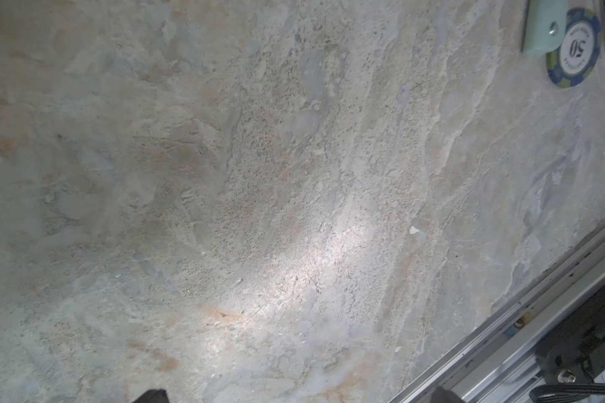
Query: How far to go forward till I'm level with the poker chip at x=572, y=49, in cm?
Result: 14.2 centimetres or so.
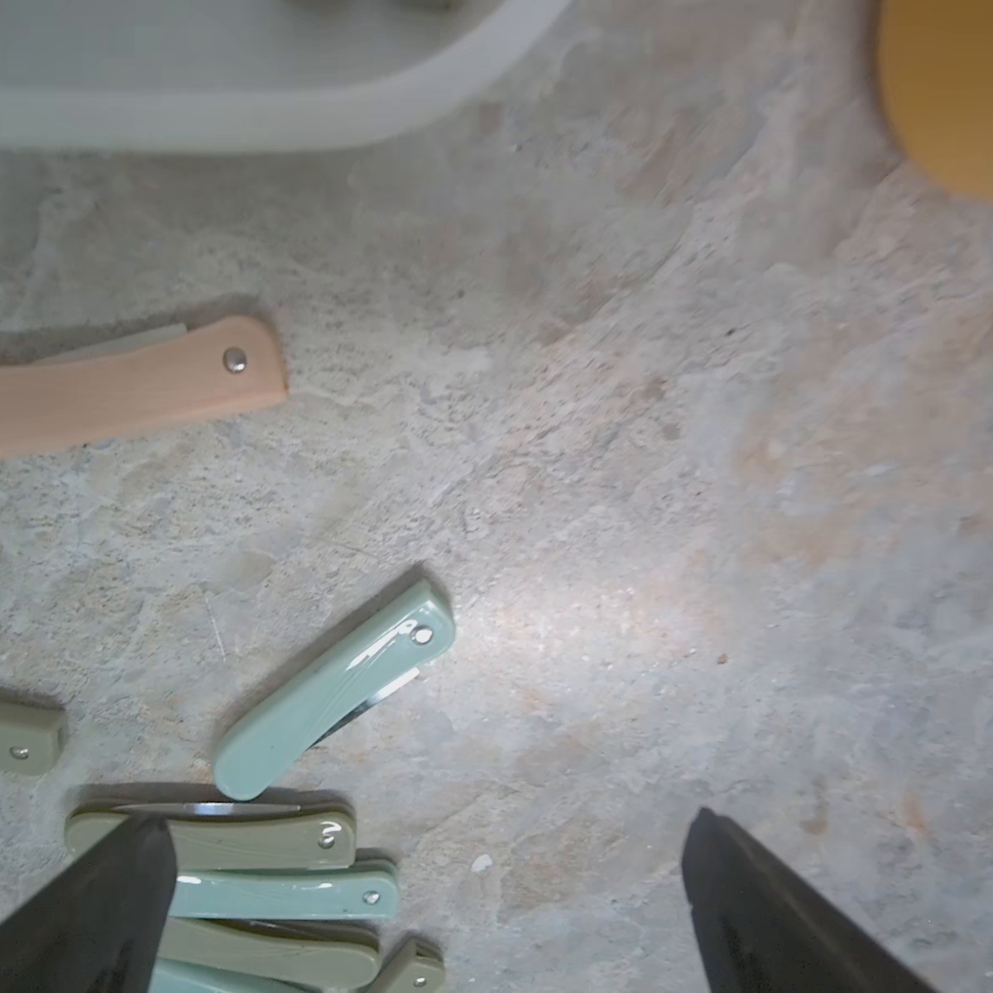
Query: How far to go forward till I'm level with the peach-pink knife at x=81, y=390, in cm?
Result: 7.5 centimetres or so.
